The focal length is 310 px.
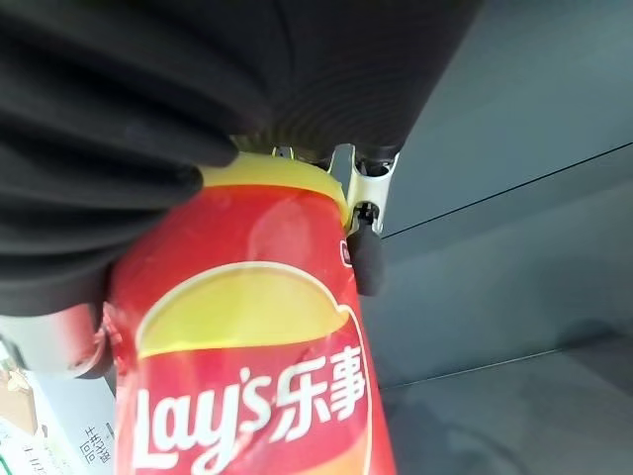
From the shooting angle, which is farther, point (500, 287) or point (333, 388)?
point (500, 287)

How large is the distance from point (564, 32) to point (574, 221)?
0.20m

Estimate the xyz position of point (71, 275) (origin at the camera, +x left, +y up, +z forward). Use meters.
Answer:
(0.045, -0.004, 0.061)

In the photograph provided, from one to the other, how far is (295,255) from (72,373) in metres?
0.06

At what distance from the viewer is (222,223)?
0.07 meters

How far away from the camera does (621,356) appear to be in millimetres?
331

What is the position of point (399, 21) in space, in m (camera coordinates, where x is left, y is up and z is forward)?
(-0.016, 0.038, 0.052)

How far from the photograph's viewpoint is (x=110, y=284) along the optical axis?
0.233ft

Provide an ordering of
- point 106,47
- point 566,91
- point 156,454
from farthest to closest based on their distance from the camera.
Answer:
point 566,91 → point 156,454 → point 106,47

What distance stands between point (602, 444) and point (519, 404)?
77 millimetres

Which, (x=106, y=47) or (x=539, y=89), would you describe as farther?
(x=539, y=89)

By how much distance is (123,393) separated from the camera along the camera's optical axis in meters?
0.07

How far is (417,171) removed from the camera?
40.4cm

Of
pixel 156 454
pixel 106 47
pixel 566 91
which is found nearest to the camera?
pixel 106 47

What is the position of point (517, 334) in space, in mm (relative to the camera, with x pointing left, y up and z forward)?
(-284, -107, 411)

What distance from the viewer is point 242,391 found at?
2.46 inches

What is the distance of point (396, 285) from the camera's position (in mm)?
451

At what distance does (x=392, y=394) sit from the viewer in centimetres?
41.0

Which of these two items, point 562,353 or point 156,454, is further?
point 562,353

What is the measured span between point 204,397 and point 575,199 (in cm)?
45.3

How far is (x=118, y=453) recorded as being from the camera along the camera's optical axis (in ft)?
0.23

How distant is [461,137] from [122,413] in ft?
1.40

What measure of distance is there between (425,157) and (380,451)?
1.270 feet
